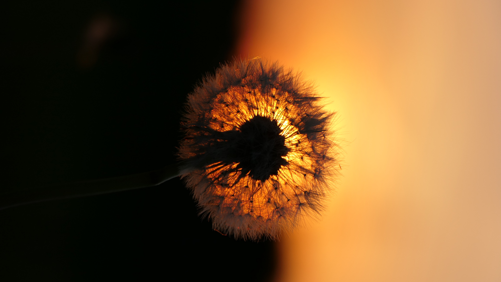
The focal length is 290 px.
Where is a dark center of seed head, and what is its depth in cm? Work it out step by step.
Pixel: (260, 148)
Edges: (260, 116), (261, 180)
Size in the image = √((261 - 260)² + (180 - 116)²) = 64 px
True size ≈ 1.6 cm
Depth = focal length · true size / size in the image = 290 · 1.6 / 64 = 7.2 cm
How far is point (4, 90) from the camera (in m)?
0.087
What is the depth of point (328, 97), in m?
0.099
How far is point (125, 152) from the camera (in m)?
0.093
